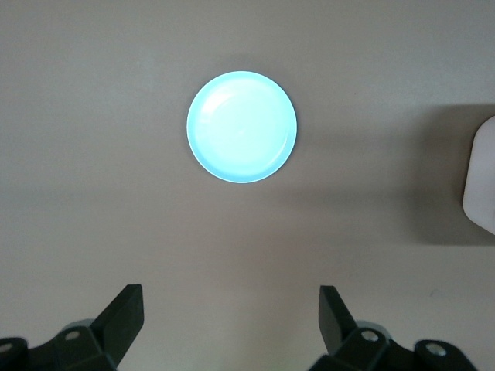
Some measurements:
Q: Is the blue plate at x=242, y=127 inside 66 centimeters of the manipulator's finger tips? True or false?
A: True.
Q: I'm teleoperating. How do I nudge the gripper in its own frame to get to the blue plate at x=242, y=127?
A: 0.3 centimeters to the left / 13.7 centimeters up / 36.5 centimeters forward.
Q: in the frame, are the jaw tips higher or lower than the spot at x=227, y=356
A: Higher.
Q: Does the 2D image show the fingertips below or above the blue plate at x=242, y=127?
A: Below.
